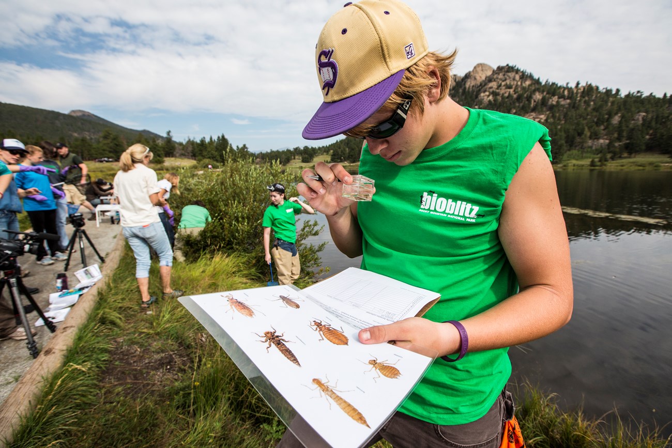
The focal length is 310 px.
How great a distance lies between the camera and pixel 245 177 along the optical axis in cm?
913

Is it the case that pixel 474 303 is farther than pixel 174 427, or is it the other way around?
pixel 174 427

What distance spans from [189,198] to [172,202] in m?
0.93

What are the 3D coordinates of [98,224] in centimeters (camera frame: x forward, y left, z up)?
(1123, 858, 0)

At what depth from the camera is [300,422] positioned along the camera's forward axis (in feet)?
2.55

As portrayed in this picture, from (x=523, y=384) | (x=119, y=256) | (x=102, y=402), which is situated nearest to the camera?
(x=102, y=402)

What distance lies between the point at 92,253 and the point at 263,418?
22.6ft

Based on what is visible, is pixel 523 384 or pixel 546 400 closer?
pixel 546 400

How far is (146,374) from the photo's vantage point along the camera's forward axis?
3561 mm

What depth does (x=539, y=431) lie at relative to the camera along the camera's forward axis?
4.27m

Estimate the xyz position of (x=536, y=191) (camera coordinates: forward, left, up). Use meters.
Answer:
(1.05, -0.68, 0.11)

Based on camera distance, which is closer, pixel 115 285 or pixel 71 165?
pixel 115 285

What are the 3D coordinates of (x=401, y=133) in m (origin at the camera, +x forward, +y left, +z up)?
(1.14, -0.24, 0.33)

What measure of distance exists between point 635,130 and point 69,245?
113 m

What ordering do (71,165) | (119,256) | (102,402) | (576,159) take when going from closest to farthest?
(102,402) → (119,256) → (71,165) → (576,159)

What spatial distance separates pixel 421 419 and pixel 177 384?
10.3 feet

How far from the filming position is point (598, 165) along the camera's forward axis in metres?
70.6

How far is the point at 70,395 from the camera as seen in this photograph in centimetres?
294

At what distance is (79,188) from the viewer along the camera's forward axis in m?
10.3

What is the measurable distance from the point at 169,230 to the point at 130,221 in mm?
2088

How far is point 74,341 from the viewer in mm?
3578

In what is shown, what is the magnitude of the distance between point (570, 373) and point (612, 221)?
2042 centimetres

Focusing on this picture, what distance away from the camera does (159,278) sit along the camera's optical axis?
6.12 meters
